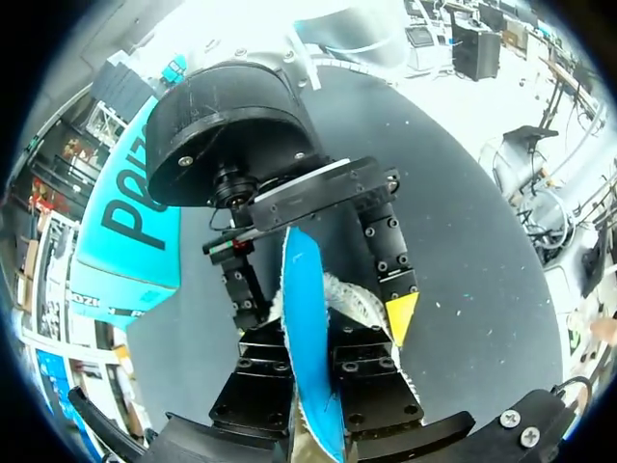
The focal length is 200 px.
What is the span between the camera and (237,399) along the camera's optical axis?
0.05 metres

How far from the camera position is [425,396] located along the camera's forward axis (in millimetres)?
104

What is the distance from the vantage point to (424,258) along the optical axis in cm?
14.0

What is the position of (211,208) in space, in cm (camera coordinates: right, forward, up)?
(-14.0, 24.2, 4.0)

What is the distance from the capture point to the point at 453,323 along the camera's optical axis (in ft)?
0.38

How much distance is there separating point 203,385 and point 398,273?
0.25 meters

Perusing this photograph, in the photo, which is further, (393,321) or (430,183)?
(430,183)

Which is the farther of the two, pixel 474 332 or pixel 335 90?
pixel 335 90

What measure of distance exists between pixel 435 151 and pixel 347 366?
0.19 meters

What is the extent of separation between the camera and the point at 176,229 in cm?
25.6

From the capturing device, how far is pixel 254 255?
0.19 meters

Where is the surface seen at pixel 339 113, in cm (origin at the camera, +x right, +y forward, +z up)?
(2.8, 21.9, 15.7)

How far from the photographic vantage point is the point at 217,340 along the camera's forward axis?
0.588ft

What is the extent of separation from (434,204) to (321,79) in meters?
0.28

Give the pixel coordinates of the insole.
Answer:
[304, 289]

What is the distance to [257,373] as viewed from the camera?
68mm

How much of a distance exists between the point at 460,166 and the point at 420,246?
93mm

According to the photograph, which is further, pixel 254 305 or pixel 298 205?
pixel 254 305
